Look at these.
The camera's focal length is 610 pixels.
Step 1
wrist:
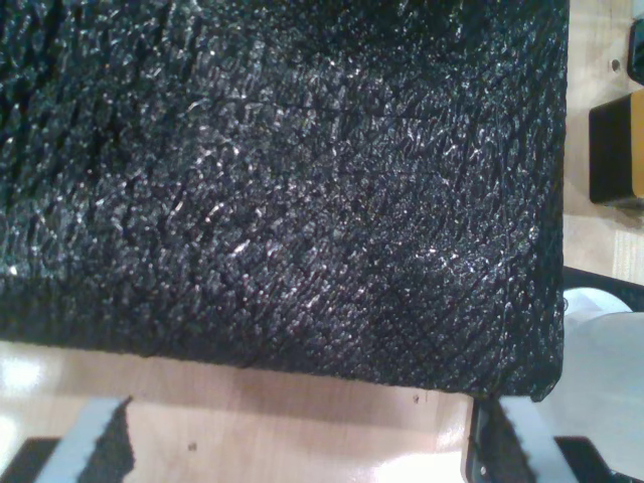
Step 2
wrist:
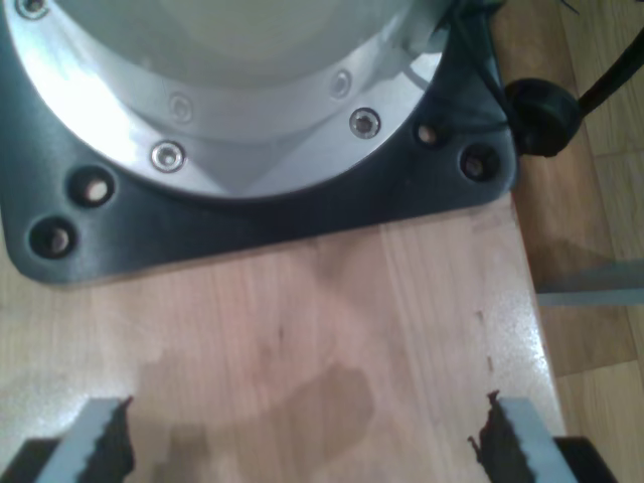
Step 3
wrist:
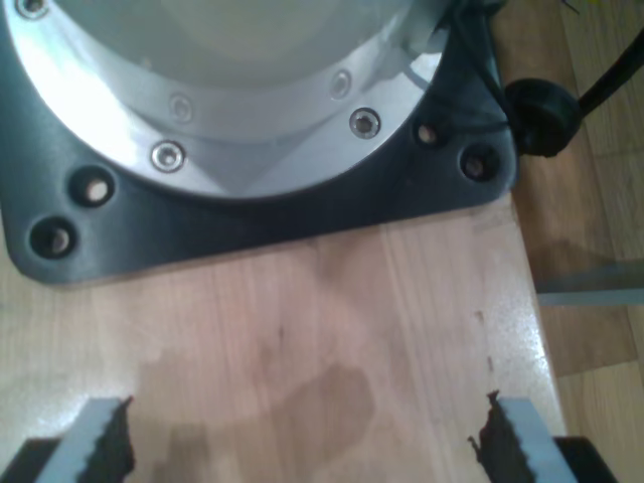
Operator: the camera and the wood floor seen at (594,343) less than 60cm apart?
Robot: no
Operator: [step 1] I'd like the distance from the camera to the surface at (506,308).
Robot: Looking through the camera, the surface at (506,308) is about 27.7cm away.
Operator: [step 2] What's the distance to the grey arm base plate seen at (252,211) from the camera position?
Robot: The depth of the grey arm base plate seen at (252,211) is 16.2cm.
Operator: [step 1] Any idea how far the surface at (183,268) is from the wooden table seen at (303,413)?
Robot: The distance from the surface at (183,268) to the wooden table seen at (303,413) is 14.9cm.
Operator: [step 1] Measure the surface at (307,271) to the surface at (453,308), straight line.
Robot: The real-world distance between the surface at (307,271) and the surface at (453,308) is approximately 6.9cm.
